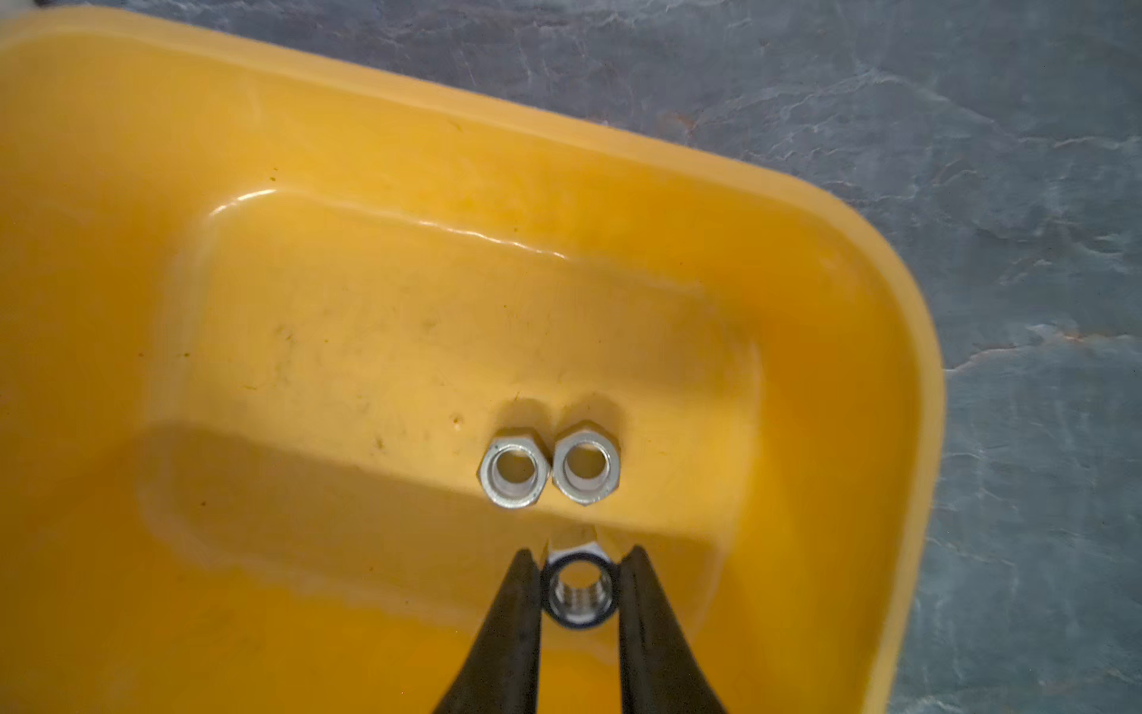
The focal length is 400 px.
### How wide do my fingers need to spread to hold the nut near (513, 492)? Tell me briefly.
0.023 m, roughly.

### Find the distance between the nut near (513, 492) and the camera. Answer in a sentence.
It's roughly 0.145 m from the lens.

